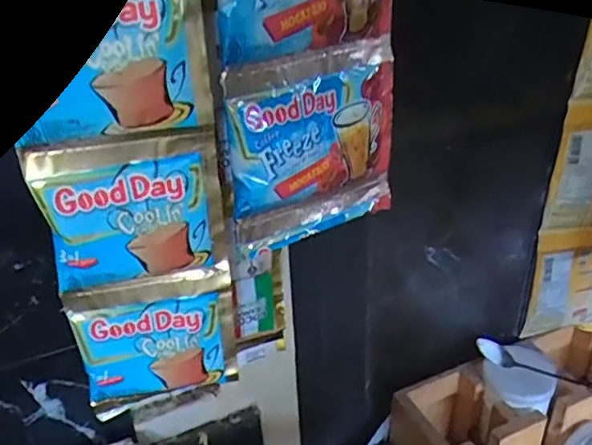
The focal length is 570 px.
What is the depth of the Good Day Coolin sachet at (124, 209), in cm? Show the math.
Edge pixels: (23, 178), (216, 151)
True size ≈ 9.7 cm
Apparent size = √((216 - 23)² + (178 - 151)²) = 195 px
Distance = focal length × true size / apparent size = 570 × 9.7 / 195 = 28.4 cm
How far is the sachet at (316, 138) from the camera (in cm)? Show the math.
Edge pixels: (387, 36), (241, 242)
True size ≈ 14.7 cm
Apparent size = √((387 - 241)² + (242 - 36)²) = 252 px
Distance = focal length × true size / apparent size = 570 × 14.7 / 252 = 33.2 cm
